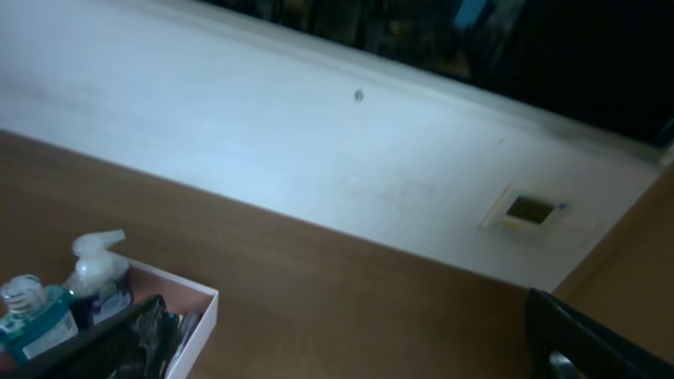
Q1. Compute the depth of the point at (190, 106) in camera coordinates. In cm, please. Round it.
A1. It's about 69 cm away.

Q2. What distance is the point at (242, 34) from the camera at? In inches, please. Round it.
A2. It's about 23 in away.

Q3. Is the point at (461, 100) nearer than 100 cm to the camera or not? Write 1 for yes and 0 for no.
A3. 1

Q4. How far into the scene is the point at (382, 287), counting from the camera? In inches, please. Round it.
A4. I'd say 29 in.

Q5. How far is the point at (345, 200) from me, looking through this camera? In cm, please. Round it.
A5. That's 77 cm.

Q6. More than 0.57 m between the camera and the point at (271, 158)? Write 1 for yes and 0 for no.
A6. 1

